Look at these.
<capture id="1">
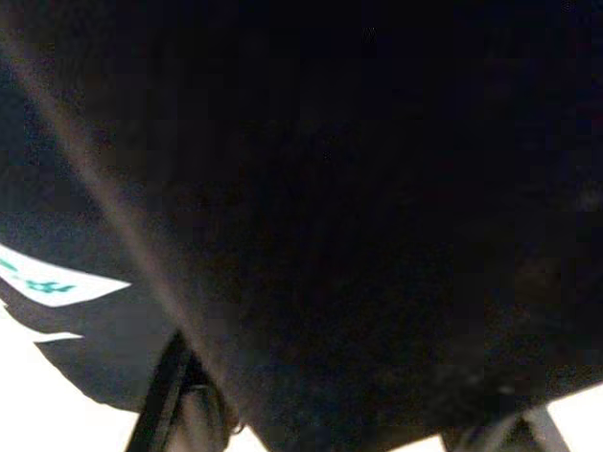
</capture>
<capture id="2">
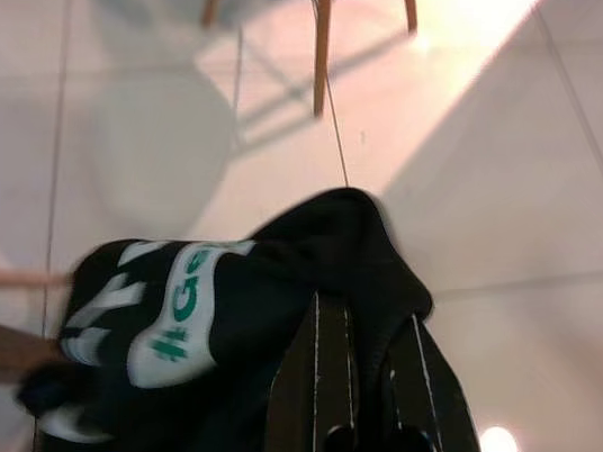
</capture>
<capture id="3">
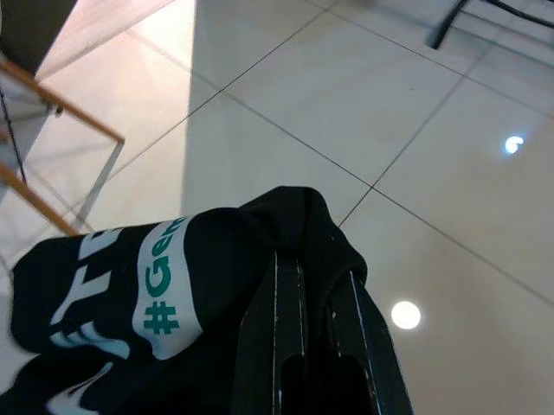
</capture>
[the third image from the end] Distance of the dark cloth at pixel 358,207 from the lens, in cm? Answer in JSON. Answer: {"value_cm": 6.7}
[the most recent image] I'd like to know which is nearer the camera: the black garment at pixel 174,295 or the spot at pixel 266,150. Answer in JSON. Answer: {"value": "black garment at pixel 174,295"}
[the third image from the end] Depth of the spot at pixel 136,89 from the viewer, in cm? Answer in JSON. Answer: {"value_cm": 6.8}
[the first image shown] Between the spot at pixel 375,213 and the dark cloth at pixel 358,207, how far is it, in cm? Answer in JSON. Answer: {"value_cm": 0.3}
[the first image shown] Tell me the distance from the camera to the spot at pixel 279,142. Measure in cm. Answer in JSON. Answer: {"value_cm": 6.8}
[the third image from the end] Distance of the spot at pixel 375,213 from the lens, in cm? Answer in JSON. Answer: {"value_cm": 6.7}
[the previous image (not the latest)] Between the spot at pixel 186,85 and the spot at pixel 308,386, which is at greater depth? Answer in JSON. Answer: {"value": "spot at pixel 186,85"}
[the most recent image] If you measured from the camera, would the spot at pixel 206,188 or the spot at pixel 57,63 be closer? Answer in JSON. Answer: {"value": "spot at pixel 206,188"}
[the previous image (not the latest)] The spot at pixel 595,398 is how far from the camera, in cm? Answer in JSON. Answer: {"value_cm": 77.5}
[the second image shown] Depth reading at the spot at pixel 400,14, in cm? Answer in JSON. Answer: {"value_cm": 106.2}
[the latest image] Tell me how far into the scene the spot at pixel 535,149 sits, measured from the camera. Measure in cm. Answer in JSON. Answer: {"value_cm": 95.3}
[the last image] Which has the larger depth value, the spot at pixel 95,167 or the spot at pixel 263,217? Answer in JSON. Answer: {"value": "spot at pixel 95,167"}
